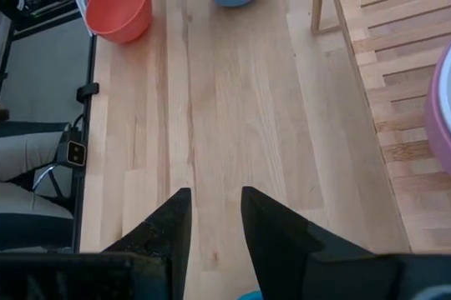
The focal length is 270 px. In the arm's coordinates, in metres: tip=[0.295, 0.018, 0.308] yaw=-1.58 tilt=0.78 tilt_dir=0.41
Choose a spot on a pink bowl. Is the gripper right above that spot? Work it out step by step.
Pink bowl: pixel (439, 136)
Where the gripper would land: (276, 231)
Gap right in the image ≈ 0.119 m
Gap up in the image ≈ 0.046 m
Image right, in the arm's axes = (cos(yaw), sin(yaw)) = (cos(-1.58), sin(-1.58)) = (-0.009, -1.000)
Image up, in the arm's axes = (-sin(yaw), cos(yaw)) = (1.000, -0.009)
Move = gap right · image right + gap up · image up = 0.119 · (-0.009, -1.000) + 0.046 · (1.000, -0.009) = (0.045, -0.119) m
Target = tip + move = (0.295, 0.018) + (0.045, -0.119) = (0.340, -0.101) m
Length of the move = √(0.045² + (-0.119)²) = 0.127 m
Lined up (within 0.02 m)? 0.127 ≥ 0.02, so no
